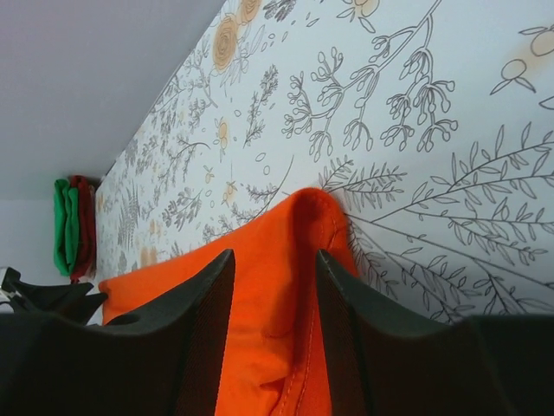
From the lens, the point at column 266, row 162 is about 8.2in away.
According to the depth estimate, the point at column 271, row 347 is 6.7in from the camera.
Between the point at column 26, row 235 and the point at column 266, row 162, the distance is 37.4in.
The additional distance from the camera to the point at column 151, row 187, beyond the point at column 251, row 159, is 7.3in.
